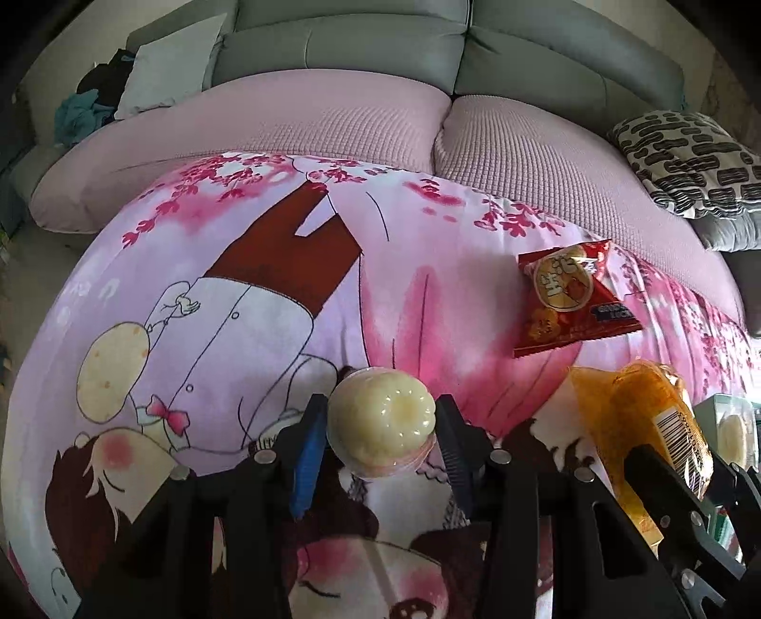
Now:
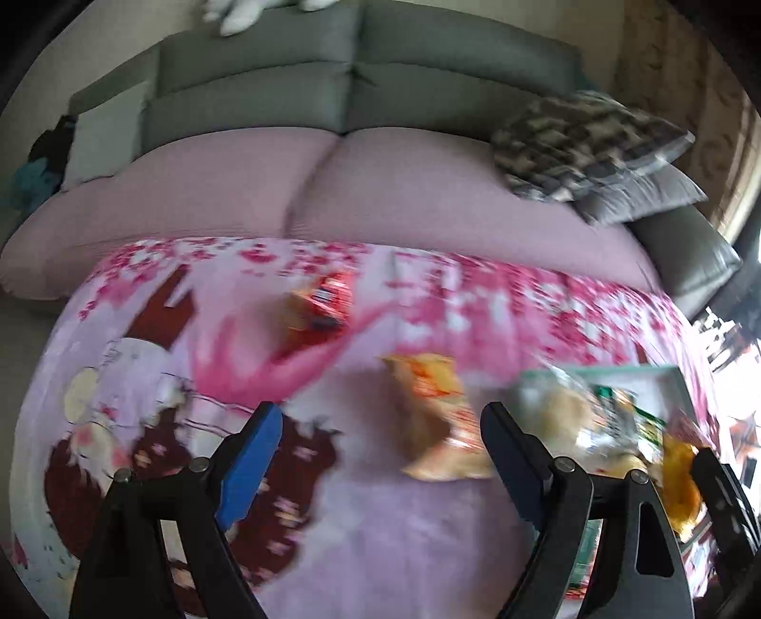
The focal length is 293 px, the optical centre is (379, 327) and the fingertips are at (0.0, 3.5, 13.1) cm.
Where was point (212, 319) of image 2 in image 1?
[393, 268]
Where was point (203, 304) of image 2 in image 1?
[365, 243]
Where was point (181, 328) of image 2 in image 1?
[337, 275]
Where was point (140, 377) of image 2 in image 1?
[248, 355]
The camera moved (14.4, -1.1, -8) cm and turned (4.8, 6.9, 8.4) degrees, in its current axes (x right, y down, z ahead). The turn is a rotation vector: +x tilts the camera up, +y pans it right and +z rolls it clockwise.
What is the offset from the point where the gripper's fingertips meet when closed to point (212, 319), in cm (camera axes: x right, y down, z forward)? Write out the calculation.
In image 1: (393, 268)
Lens distortion: too large to triangulate
Depth by eye ≈ 24.6 cm
Right of the camera ≈ -15.8 cm
Down from the camera ≈ -0.8 cm
Offset = (right, down, depth) - fingertips = (-15.8, -0.8, 24.6) - (0.0, 3.5, 13.1) = (-15.8, -4.3, 11.5) cm
Between the fingers? no
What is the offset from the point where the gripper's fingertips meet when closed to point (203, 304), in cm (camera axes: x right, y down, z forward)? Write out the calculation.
In image 1: (365, 243)
Lens distortion: too large to triangulate
Depth by eye ≈ 25.5 cm
Right of the camera ≈ -17.7 cm
Down from the camera ≈ -2.3 cm
Offset = (right, down, depth) - fingertips = (-17.7, -2.3, 25.5) - (0.0, 3.5, 13.1) = (-17.7, -5.8, 12.4) cm
Between the fingers? no
